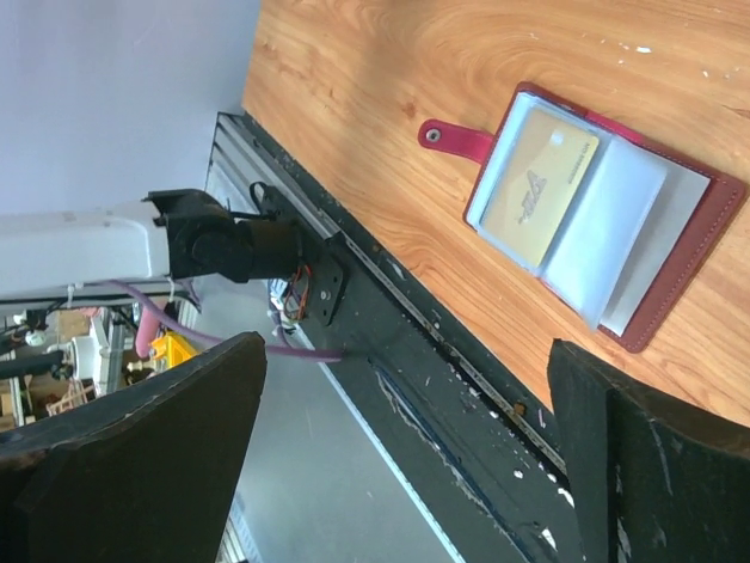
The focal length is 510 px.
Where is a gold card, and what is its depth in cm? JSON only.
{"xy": [551, 155], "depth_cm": 31.1}
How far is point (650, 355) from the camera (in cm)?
28.0
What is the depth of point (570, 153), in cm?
30.0
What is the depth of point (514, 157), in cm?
33.2
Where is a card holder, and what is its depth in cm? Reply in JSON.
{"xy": [674, 226], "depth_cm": 26.0}
